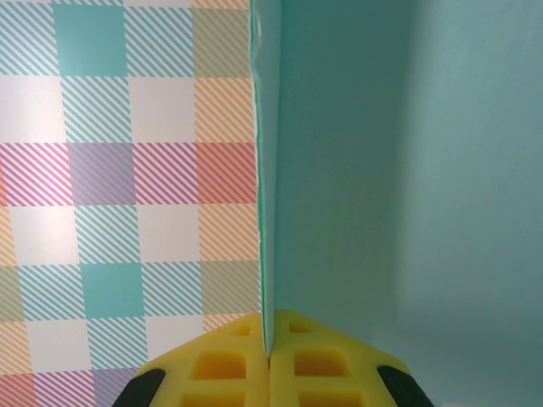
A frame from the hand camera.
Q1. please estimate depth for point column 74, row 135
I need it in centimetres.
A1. 45.7 cm

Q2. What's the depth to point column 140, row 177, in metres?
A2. 0.474 m

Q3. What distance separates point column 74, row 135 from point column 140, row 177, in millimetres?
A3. 104 mm

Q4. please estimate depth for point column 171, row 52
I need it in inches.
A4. 17.7 in

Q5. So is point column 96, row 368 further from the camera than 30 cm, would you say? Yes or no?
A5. Yes

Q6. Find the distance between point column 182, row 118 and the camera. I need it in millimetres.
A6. 465 mm

